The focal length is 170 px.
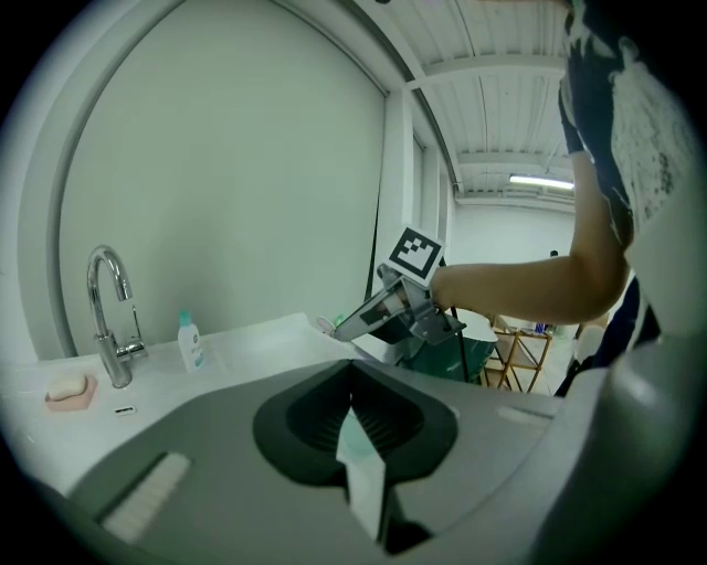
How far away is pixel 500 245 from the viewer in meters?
2.96

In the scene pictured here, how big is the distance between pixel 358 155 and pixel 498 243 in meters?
3.85

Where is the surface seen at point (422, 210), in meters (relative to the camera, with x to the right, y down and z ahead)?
(0.949, -0.953, 2.022)

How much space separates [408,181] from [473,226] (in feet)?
10.52

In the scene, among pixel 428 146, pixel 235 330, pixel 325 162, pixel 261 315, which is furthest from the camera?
pixel 428 146

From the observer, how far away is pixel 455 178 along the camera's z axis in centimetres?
265.4

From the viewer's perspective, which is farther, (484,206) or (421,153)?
(484,206)

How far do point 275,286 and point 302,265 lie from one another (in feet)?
0.54

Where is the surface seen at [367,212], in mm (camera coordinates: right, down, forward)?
(114, -493, 1130)

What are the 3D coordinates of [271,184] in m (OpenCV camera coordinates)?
(-0.319, -0.387, 0.573)

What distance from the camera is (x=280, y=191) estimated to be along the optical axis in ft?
2.00

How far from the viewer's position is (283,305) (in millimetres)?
724

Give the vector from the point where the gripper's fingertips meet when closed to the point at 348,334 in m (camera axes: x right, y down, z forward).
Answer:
(-0.012, 0.022, 0.119)

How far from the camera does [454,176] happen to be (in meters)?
2.60

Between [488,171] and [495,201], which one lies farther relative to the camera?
[495,201]

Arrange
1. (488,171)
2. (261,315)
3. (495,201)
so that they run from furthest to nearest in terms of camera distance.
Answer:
(495,201) > (488,171) > (261,315)

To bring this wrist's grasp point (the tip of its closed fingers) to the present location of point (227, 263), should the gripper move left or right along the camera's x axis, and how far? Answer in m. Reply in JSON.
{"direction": "left", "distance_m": 0.439}

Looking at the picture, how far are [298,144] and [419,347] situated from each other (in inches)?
53.00

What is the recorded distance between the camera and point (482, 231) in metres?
3.17

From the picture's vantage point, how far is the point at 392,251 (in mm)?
199

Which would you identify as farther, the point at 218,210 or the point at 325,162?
the point at 325,162

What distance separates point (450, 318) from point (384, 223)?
3.755ft

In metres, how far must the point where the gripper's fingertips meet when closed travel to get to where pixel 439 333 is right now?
0.15

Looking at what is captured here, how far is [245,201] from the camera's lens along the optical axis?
1.678 feet

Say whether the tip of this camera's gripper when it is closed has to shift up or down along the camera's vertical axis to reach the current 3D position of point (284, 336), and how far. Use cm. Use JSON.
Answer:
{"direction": "down", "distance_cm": 11.4}

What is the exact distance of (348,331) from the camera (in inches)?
8.97

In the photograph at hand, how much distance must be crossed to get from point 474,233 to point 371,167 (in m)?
3.48
